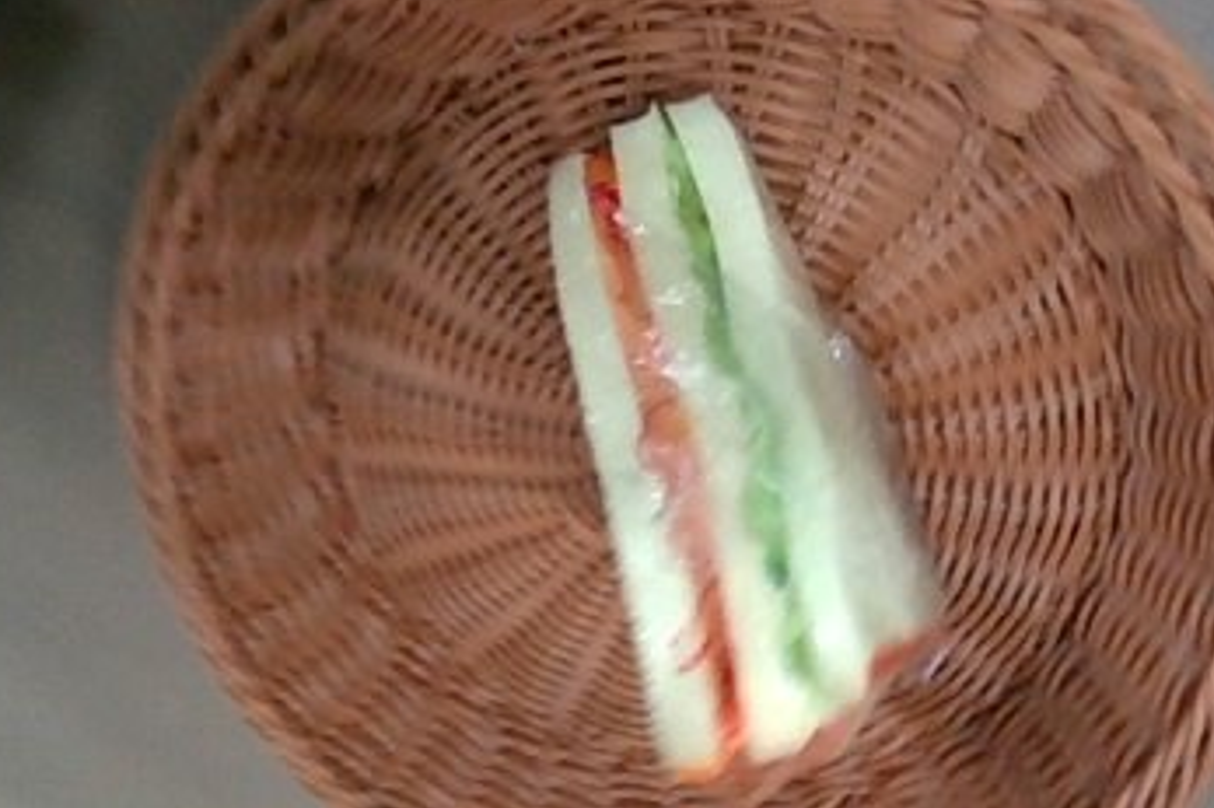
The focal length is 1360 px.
Choose which is wider in reality, the basket at (1075,148) or the sandwich. the basket
Using the wrist camera's axes, express the position of the basket at (1075,148) relative to the sandwich at (729,445) as left/right, up/down and forward/back distances. right: 7.7 centimetres, up: 6.6 centimetres, forward: 1.9 centimetres
